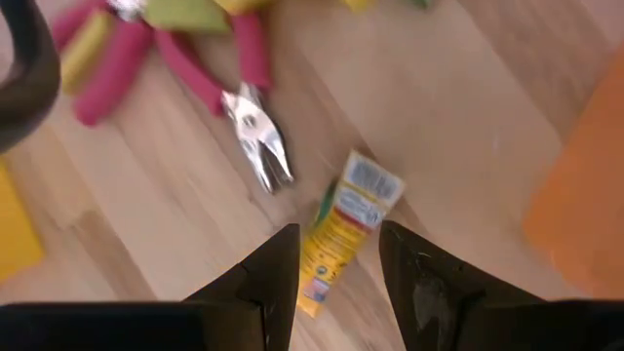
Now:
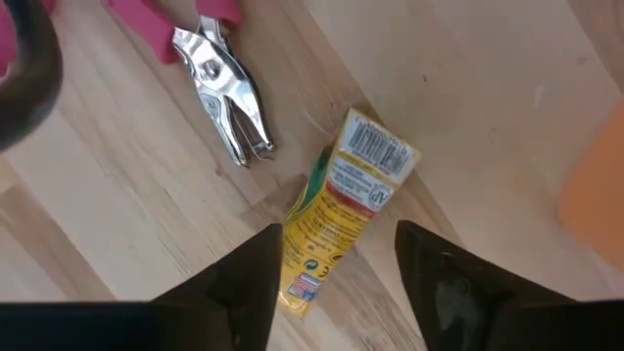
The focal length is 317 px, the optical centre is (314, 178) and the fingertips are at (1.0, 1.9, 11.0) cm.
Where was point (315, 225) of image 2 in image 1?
[325, 238]
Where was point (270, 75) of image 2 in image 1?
[292, 125]
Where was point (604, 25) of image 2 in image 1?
[542, 90]
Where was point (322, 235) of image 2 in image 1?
[330, 246]
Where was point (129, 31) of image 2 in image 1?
[188, 93]
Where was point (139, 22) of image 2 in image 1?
[198, 87]
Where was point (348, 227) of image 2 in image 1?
[351, 240]
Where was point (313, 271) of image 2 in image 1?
[323, 276]
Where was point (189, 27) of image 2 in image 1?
[233, 90]
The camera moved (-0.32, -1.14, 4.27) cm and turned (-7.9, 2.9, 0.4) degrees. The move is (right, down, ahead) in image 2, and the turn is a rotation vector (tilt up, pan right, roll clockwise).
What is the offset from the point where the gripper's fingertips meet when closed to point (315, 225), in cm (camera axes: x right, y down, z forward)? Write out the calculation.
Match in image 1: (325, 238)
Lens distortion: small
With the camera's turn undone = (325, 238) rotated by (7.9, -2.9, -0.4) degrees = (309, 194)
Shift in y = 194 − 225 = -31 px
Pixels from centre = 194 − 178 = 16 px
Depth = (focal length × move down − pixels from centre × move ahead) ÷ shift = (317 × (-1.14) − 16 × 4.27) ÷ (-31) = (-361.38 − 68.32) ÷ (-31) = -429.7 ÷ (-31) = 13.9 cm
Right of the camera = (x − centre x) × depth ÷ focal length = (315 − 314) × 13.9 ÷ 317 = 0.0 cm
Down from the camera = (y − centre y) × depth ÷ focal length = (225 − 178) × 13.9 ÷ 317 = 2.1 cm
Offset = (right, down, depth) − fingertips = (0.0, 2.1, 13.9) − (1.0, 1.9, 11.0) = (-1.0, 0.2, 2.9) cm
Between the fingers? no
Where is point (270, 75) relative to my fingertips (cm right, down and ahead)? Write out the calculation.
Match in image 1: (292, 125)
Lens distortion: small
With the camera's turn undone = (292, 125) rotated by (7.9, -2.9, -0.4) degrees = (274, 79)
Shift in x = 274 − 270 = 4 px, too small to triangulate
Estimated depth ≈ 14.9 cm
Right of the camera = (x − centre x) × depth ÷ focal length = (270 − 314) × 14.9 ÷ 317 = -2.1 cm
Down from the camera = (y − centre y) × depth ÷ focal length = (75 − 178) × 14.9 ÷ 317 = -4.8 cm
Offset = (right, down, depth) − fingertips = (-2.1, -4.8, 14.9) − (1.0, 1.9, 11.0) = (-3.1, -6.7, 3.9) cm
Between the fingers? no
